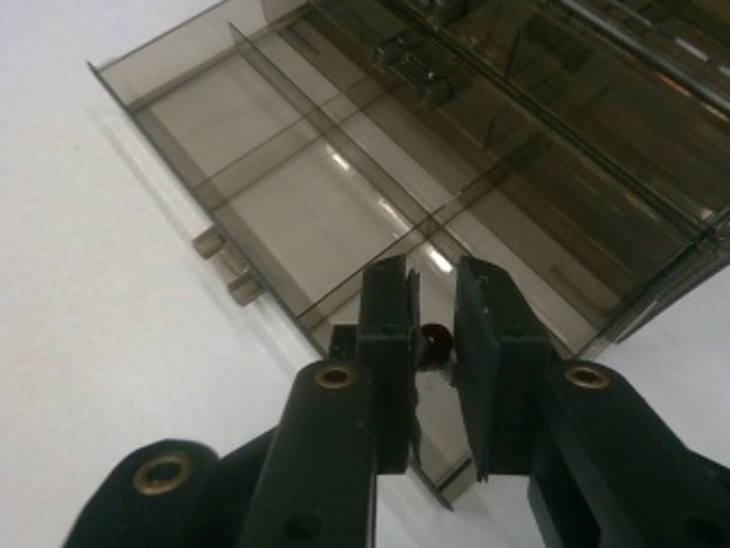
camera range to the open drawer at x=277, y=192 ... 0.221 metres
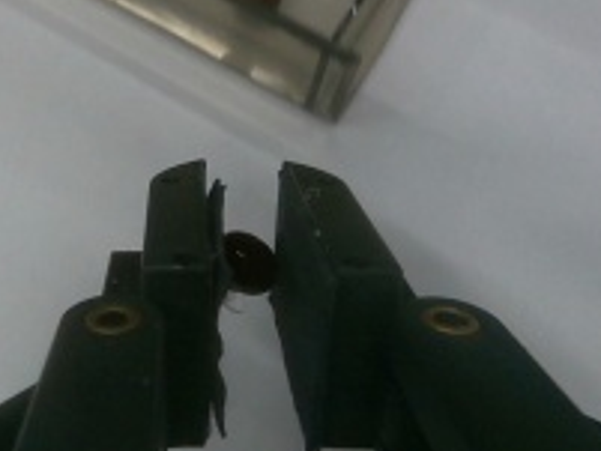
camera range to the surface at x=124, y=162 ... 0.143 metres
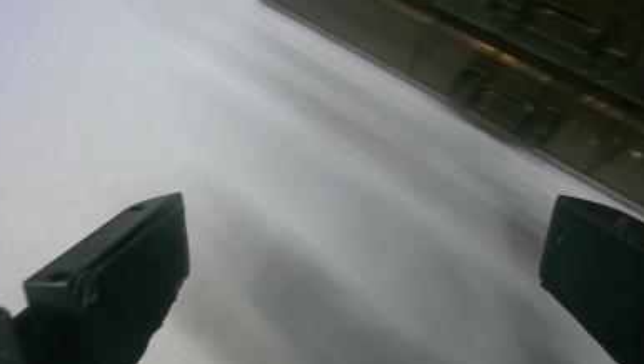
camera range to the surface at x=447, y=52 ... 0.122 metres
